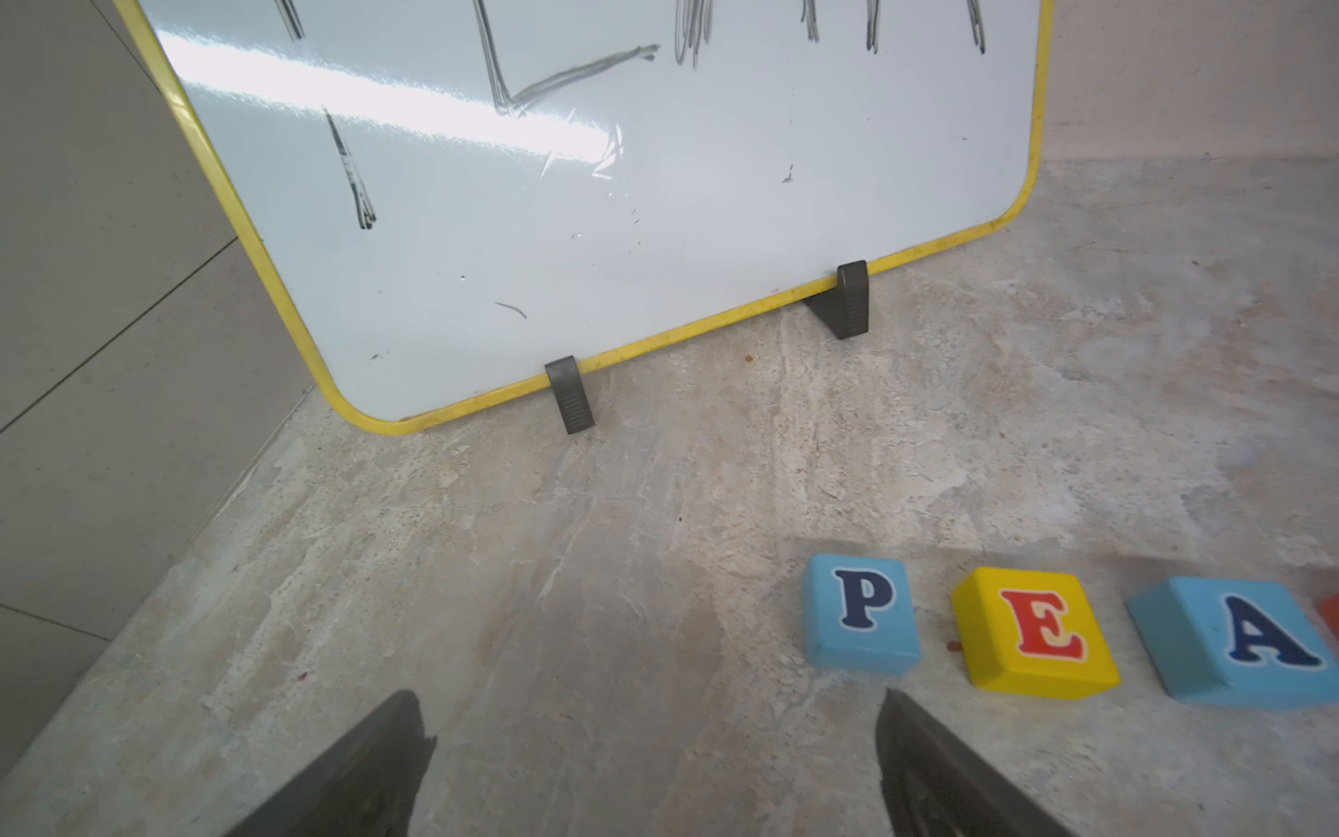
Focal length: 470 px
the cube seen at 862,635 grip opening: 3.1 cm
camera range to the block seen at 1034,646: 12.8 cm
